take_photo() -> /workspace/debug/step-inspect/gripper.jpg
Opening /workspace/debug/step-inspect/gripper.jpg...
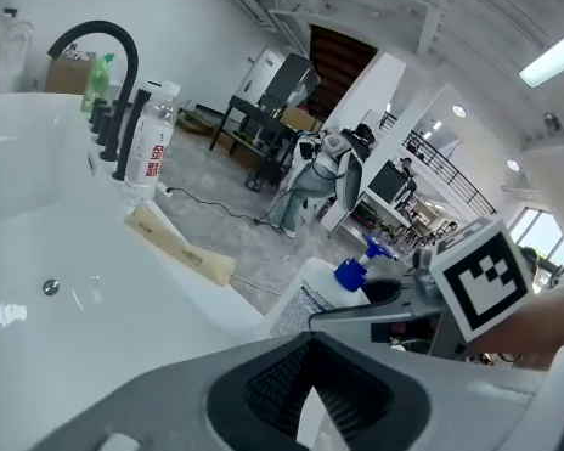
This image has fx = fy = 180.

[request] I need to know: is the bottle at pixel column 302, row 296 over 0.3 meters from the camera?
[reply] no
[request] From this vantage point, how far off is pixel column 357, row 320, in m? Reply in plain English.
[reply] The camera is separated from pixel column 357, row 320 by 0.13 meters.
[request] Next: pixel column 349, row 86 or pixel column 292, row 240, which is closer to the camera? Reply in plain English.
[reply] Of pixel column 349, row 86 and pixel column 292, row 240, the camera is closer to pixel column 292, row 240.
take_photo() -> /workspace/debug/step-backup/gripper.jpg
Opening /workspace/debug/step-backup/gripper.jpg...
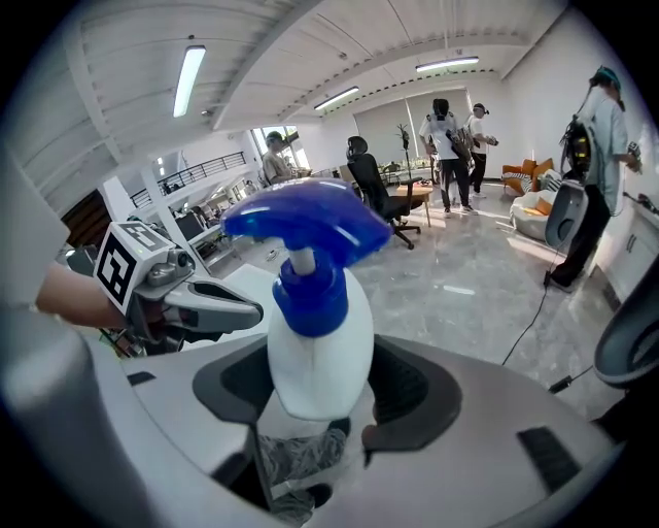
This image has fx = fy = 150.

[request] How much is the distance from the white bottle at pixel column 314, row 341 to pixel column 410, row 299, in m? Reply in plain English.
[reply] The distance from the white bottle at pixel column 314, row 341 to pixel column 410, row 299 is 1.20 meters.
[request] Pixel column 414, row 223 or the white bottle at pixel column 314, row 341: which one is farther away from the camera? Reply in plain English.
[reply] Between pixel column 414, row 223 and the white bottle at pixel column 314, row 341, the more distant from the lens is pixel column 414, row 223.
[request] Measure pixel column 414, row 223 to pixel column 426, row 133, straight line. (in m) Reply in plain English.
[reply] The straight-line distance between pixel column 414, row 223 and pixel column 426, row 133 is 1.23 meters.
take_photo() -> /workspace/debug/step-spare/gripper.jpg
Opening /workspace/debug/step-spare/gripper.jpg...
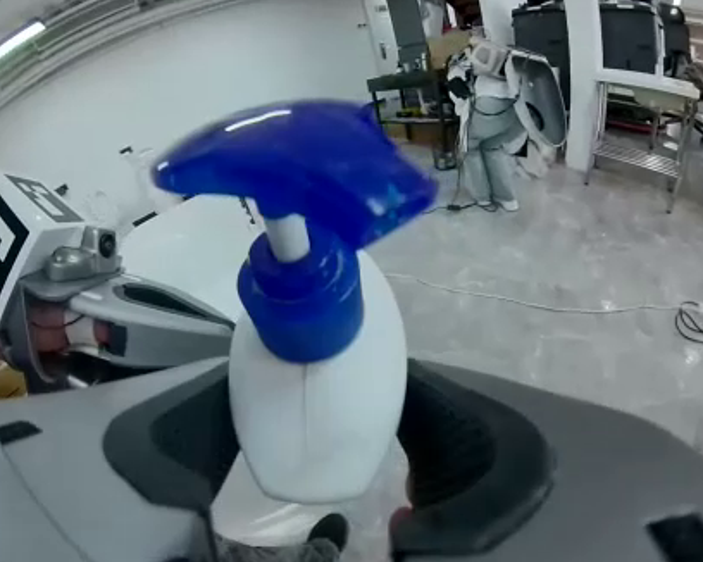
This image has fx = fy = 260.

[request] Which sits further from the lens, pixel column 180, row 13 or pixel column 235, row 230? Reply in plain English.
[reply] Of pixel column 235, row 230 and pixel column 180, row 13, the camera is farther from pixel column 180, row 13.
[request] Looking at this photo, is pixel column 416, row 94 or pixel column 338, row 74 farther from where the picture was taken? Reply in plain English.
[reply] For pixel column 416, row 94 versus pixel column 338, row 74, the deeper object is pixel column 338, row 74.
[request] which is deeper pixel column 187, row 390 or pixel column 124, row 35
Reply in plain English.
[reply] From the camera's viewpoint, the farther of pixel column 187, row 390 and pixel column 124, row 35 is pixel column 124, row 35.
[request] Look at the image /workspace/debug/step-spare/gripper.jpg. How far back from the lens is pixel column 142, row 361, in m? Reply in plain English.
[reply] From the lens, pixel column 142, row 361 is about 0.13 meters away.
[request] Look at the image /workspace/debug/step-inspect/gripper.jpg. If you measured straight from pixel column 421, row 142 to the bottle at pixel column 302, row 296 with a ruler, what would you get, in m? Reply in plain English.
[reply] The estimated distance from the bottle at pixel column 302, row 296 to pixel column 421, row 142 is 8.95 meters.
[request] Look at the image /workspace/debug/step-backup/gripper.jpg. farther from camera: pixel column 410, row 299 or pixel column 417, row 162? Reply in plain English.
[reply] Between pixel column 410, row 299 and pixel column 417, row 162, the more distant from the lens is pixel column 417, row 162.
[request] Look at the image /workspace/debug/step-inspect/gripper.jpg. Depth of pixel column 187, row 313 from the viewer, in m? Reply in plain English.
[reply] The distance from the camera to pixel column 187, row 313 is 0.25 meters.
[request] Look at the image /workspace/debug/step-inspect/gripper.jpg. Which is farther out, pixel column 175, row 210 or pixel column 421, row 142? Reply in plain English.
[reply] For pixel column 175, row 210 versus pixel column 421, row 142, the deeper object is pixel column 421, row 142.
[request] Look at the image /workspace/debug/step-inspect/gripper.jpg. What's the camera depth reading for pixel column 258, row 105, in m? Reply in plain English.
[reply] Measured from the camera, pixel column 258, row 105 is 2.71 meters away.
